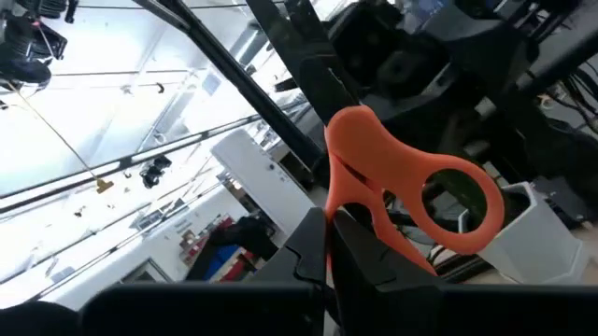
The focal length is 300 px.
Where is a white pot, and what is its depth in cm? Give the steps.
Pixel: (534, 252)
Endpoints: (501, 272), (559, 218)
Size in pixels = √((559 - 501)² + (272 - 218)²) = 79 px
Physical size ≈ 12.3 cm
Depth = focal length × physical size / size in pixels = 300 × 12.3 / 79 = 46.7 cm
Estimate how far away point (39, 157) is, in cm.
278.4
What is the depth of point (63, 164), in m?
3.098
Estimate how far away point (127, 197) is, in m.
4.632
